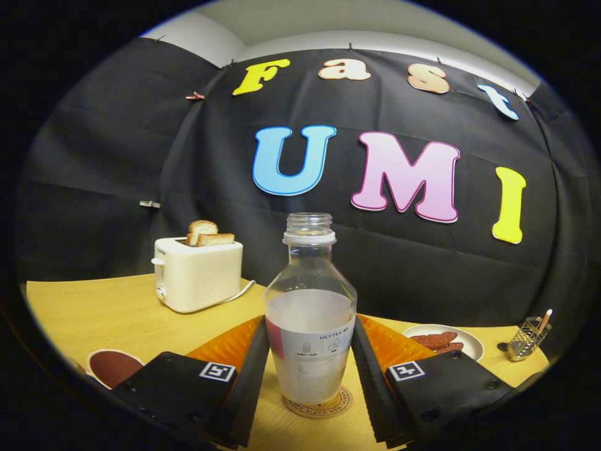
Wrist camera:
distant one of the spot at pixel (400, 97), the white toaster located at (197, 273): the spot at pixel (400, 97)
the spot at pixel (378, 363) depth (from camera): 72mm
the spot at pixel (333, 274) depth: 114mm
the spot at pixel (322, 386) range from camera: 102mm
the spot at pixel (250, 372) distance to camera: 69mm
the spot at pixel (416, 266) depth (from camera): 525mm
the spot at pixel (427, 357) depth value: 61mm
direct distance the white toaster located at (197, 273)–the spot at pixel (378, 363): 405mm
